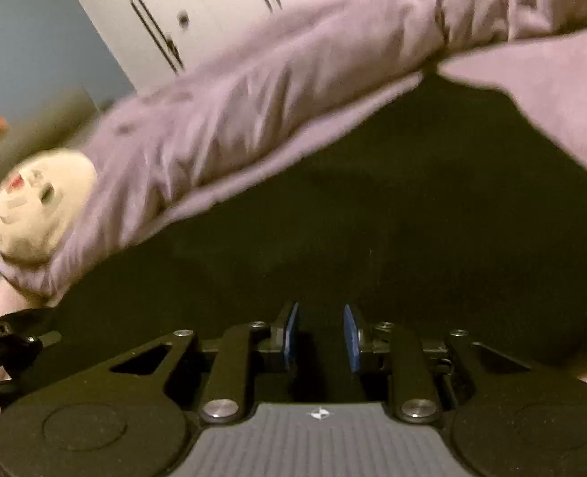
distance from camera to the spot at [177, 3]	1.680 meters.
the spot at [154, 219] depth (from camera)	0.566 meters.
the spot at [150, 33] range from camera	1.839 meters.
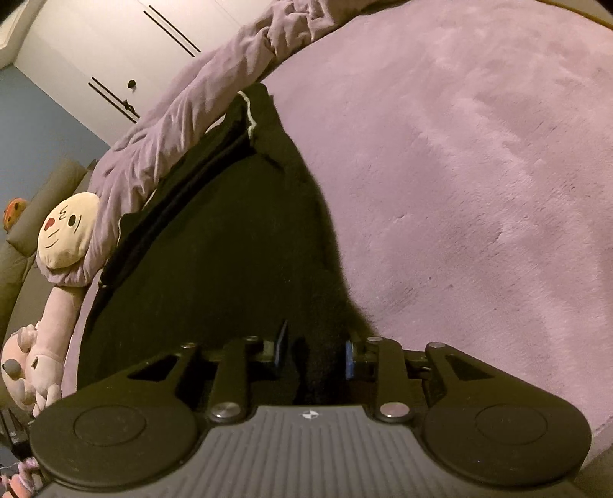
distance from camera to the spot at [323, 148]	0.250 meters.
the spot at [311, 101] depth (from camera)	0.333 meters.
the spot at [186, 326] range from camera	0.210 meters.
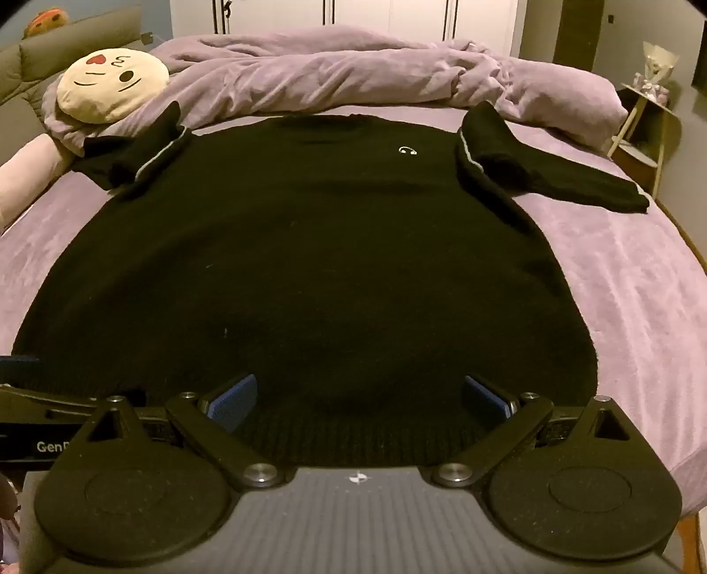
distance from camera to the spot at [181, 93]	0.568 meters.
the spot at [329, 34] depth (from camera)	0.785 meters.
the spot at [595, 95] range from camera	0.512 meters.
